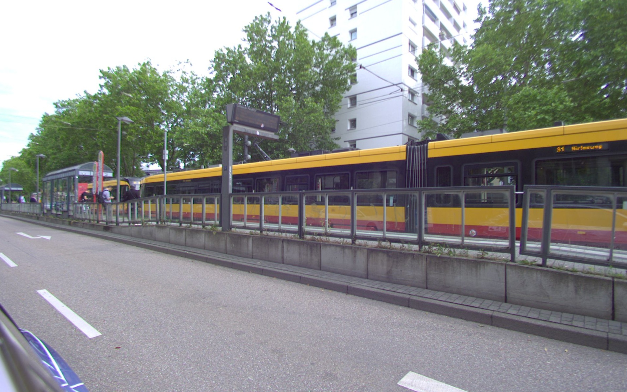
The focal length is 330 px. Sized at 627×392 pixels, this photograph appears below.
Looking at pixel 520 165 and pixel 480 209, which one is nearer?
pixel 520 165

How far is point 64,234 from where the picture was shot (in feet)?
48.5

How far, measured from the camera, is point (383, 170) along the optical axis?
38.4ft

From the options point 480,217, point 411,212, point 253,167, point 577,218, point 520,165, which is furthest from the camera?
point 253,167

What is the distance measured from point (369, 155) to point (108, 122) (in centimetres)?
3853

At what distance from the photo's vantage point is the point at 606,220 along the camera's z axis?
306 inches

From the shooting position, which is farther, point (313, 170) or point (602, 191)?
point (313, 170)

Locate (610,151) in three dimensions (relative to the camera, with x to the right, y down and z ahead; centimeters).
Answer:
(724, -102, 783)

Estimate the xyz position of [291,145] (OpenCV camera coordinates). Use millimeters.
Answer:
(-1714, -4867, 32881)

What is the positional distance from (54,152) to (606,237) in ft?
218

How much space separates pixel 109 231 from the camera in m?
13.3

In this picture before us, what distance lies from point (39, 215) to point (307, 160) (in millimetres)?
21125

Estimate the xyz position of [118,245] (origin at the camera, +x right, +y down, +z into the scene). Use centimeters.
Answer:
(-639, 165, 1096)

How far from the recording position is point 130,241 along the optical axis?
1061 cm

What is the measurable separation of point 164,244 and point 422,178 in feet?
27.7

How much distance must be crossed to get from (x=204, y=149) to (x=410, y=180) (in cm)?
2531

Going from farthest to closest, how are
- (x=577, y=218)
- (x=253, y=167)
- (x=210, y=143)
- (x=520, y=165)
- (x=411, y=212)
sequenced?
1. (x=210, y=143)
2. (x=253, y=167)
3. (x=411, y=212)
4. (x=520, y=165)
5. (x=577, y=218)

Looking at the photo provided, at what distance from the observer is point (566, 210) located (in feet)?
27.2

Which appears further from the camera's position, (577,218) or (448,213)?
(448,213)

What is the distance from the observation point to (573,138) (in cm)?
825

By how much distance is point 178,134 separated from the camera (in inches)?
1338

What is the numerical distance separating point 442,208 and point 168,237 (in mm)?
8528

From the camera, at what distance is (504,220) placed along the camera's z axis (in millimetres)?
9195
